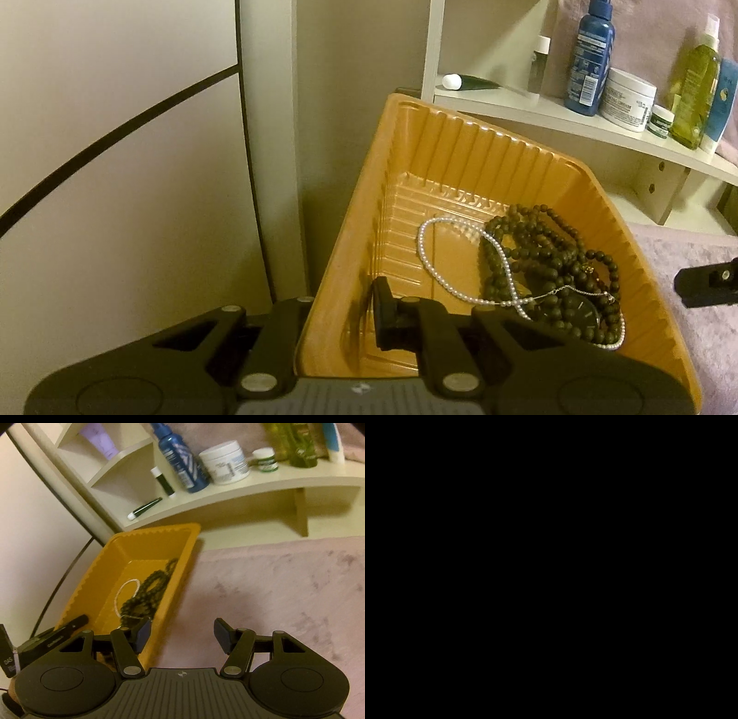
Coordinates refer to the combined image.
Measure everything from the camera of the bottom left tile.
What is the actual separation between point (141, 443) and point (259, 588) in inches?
11.69

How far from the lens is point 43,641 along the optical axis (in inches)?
7.02

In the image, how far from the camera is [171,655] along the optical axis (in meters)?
0.208

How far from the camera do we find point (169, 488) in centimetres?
28.4

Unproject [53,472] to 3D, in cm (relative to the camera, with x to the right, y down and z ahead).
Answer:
(-35.0, -29.3, 30.7)

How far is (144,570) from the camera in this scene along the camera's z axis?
13.46 inches

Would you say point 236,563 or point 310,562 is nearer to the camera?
point 310,562

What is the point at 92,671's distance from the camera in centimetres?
5.1

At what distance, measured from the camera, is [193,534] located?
254 millimetres

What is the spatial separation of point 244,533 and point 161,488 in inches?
7.85

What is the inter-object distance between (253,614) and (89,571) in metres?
0.294

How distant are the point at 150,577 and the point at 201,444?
0.245 meters

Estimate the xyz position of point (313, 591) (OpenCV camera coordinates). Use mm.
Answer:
(157, 16, 154)

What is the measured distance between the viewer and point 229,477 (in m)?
0.202

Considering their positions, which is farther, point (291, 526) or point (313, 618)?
point (291, 526)

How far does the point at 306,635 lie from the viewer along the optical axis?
5.30 inches

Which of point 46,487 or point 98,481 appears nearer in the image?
point 98,481

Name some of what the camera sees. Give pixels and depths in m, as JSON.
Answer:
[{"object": "pink fabric", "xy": [274, 587], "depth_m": 0.189}]
